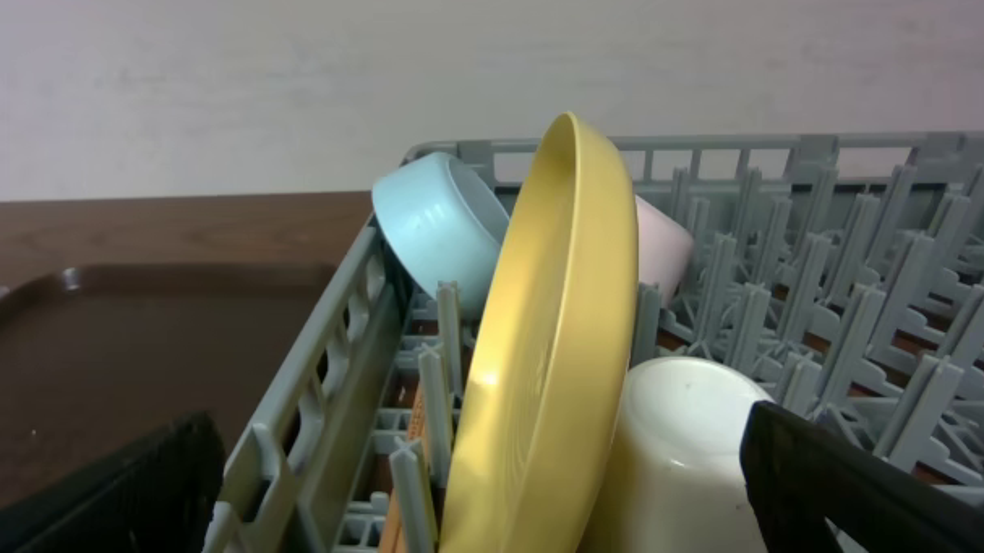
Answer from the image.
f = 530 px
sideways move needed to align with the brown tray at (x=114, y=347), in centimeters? For the brown tray at (x=114, y=347): 27.0 centimeters to the left.
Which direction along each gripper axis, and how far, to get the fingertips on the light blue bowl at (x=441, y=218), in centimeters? In the end effector's frame, the offset from the fingertips to the light blue bowl at (x=441, y=218) is 1.9 centimeters to the left, 3.8 centimeters down and 22.5 centimeters forward.
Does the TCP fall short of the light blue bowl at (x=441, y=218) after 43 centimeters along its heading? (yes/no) no
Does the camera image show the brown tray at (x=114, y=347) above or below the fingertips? The brown tray at (x=114, y=347) appears above the fingertips in the camera image.
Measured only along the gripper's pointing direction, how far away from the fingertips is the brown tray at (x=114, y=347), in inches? It's 10.0 inches.
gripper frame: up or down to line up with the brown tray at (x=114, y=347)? In the gripper frame, pointing straight at the brown tray at (x=114, y=347) requires the gripper to move down.
